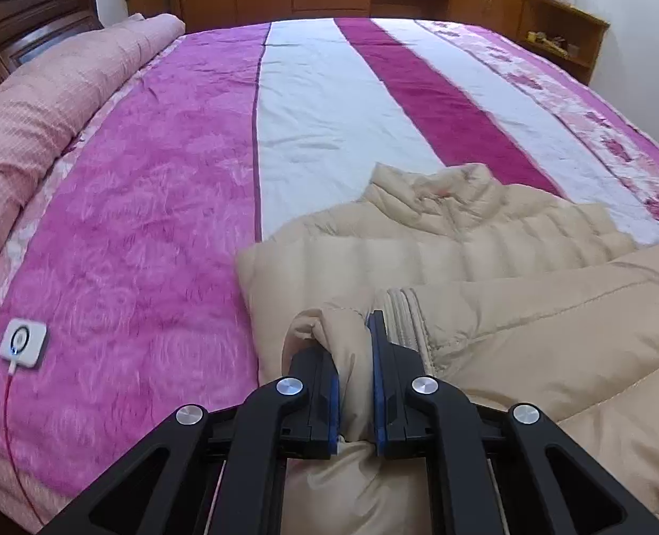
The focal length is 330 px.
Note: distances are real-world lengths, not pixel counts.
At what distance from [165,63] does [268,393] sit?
1.244 metres

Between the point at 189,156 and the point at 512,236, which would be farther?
the point at 189,156

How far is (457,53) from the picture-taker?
0.855 metres

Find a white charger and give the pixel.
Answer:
[23,344]

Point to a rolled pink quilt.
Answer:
[12, 150]

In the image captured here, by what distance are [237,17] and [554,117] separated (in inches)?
80.24

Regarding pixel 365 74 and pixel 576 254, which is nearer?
pixel 576 254

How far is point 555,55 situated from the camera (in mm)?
1471

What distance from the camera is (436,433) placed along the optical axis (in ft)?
0.207

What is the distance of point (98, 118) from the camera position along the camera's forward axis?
62.9 cm

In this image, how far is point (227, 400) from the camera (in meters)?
0.259

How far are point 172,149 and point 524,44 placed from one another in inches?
92.57

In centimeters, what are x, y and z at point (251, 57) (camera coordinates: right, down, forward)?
(-25.1, -63.1, 82.9)

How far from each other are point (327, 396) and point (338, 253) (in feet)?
0.766

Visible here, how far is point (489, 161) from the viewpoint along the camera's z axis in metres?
0.481

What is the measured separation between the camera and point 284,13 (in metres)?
1.675

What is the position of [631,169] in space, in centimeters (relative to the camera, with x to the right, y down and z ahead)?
(67.9, -20.9, 48.0)

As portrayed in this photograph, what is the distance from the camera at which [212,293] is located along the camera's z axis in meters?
0.336

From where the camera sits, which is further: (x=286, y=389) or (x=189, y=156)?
(x=189, y=156)

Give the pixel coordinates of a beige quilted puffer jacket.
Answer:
(542,320)
